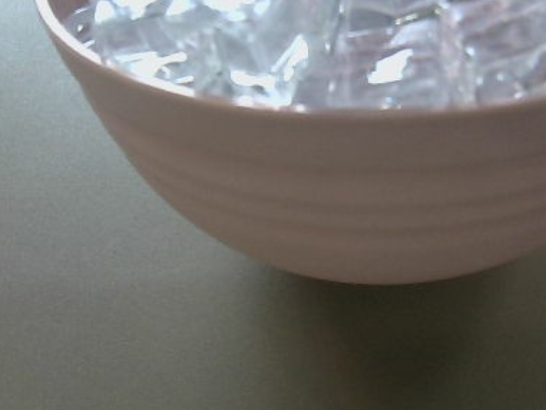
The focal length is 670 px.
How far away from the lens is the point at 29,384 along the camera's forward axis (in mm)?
228

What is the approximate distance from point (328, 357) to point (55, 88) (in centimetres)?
19.5

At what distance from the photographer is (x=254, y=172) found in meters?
0.149

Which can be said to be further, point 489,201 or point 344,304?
point 344,304

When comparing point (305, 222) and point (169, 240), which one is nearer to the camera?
point (305, 222)

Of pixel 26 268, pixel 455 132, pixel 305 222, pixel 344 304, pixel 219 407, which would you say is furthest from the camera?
pixel 26 268

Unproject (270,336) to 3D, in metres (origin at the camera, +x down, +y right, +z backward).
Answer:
(0.046, -0.001, -0.230)

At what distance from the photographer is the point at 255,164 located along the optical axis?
14.7 cm

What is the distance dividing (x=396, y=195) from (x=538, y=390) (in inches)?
4.12

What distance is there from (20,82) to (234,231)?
0.205 m

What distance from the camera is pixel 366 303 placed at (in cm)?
23.5

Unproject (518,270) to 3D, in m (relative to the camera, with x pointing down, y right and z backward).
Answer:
(0.024, 0.088, -0.238)

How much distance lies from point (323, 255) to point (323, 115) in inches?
1.96

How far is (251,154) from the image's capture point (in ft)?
0.475

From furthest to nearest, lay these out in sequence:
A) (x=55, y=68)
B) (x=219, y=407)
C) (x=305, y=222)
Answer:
(x=55, y=68) → (x=219, y=407) → (x=305, y=222)

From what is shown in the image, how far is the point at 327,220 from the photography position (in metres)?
0.156

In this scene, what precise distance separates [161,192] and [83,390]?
82 millimetres

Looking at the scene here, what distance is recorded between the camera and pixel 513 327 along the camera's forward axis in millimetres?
223

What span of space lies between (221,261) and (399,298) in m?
0.068

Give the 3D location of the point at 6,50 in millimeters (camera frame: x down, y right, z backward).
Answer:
(-79, -137, -352)

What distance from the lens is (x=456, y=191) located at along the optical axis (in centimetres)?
14.5

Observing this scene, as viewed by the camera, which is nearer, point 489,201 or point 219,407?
point 489,201

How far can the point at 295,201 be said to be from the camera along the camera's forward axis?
154 mm
